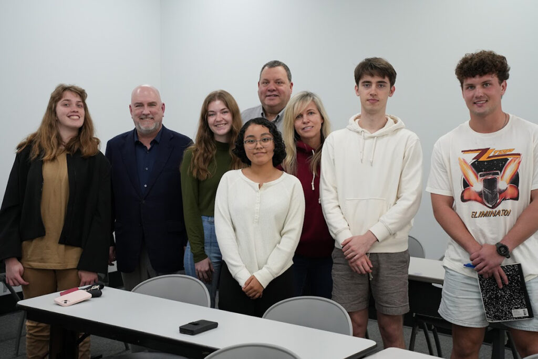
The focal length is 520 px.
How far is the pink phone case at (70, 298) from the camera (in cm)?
255.4
